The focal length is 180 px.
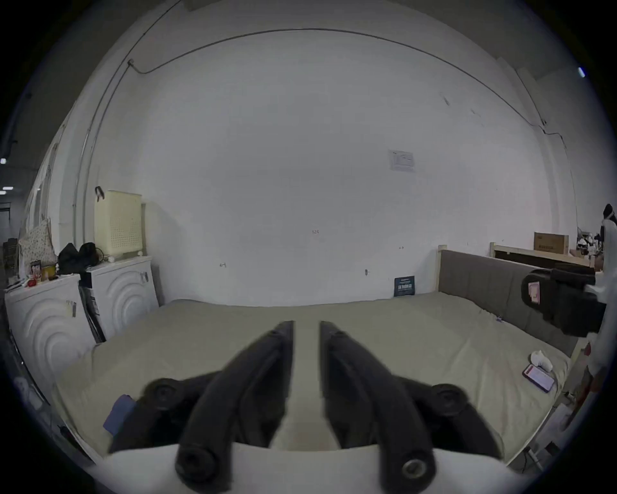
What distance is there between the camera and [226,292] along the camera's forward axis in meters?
1.17

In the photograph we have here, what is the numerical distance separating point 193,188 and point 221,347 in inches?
42.26

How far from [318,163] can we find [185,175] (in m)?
0.99

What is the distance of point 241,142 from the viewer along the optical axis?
3.577ft

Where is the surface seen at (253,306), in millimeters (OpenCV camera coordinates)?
(-354, 379, 1098)

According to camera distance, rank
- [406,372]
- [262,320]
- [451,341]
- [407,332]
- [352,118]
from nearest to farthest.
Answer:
[406,372] < [451,341] < [407,332] < [262,320] < [352,118]

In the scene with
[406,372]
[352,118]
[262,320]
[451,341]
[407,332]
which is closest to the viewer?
[406,372]

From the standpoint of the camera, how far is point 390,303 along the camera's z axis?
41.47 inches

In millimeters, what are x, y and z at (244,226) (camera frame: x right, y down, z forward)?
(-420, -137, 1142)

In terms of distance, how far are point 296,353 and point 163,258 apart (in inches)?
49.41

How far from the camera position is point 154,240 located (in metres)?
1.13

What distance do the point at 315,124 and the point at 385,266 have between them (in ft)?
3.63

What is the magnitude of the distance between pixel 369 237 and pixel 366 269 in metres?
0.22

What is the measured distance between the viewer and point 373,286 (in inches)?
46.92

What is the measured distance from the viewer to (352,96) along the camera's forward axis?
3.494ft

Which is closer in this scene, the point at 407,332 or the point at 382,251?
the point at 407,332

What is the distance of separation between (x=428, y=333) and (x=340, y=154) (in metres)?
1.16

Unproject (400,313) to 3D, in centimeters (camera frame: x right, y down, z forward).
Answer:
(50.9, 36.3, 88.8)

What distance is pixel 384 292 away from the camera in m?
1.20

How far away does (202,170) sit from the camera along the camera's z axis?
1.10m

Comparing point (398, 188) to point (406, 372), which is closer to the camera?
point (406, 372)

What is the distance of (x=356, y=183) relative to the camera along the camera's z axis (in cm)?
113.4

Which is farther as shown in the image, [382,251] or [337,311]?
[382,251]
